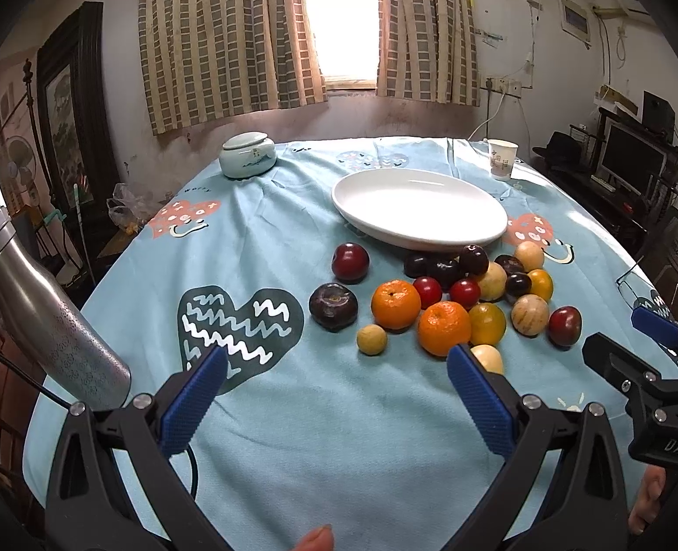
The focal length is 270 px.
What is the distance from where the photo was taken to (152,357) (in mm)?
215

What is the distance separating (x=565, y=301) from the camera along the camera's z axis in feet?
0.777

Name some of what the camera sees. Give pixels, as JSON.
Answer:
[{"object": "monitor", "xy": [633, 158]}, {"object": "bright window", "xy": [340, 32]}, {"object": "metal cylinder", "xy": [43, 314]}]

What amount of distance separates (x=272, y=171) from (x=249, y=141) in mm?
91

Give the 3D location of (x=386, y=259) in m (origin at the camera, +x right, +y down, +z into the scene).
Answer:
(0.056, -0.019, 0.314)

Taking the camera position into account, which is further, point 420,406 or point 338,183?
point 338,183

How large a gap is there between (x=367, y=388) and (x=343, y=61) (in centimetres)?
123.4

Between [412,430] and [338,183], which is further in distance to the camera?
[338,183]

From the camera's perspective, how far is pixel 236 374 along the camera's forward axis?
0.206 meters

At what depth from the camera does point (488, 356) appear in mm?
175

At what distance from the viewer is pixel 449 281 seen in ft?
0.836

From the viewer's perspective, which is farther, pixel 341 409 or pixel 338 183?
pixel 338 183

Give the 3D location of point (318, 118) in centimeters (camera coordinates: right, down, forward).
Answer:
(-8.9, -70.6, 106.1)

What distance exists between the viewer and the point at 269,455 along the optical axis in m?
0.156

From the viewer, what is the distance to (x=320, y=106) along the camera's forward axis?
1025 millimetres

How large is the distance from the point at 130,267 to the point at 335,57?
44.37 inches

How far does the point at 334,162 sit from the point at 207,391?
0.564 m

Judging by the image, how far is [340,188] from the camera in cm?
39.3
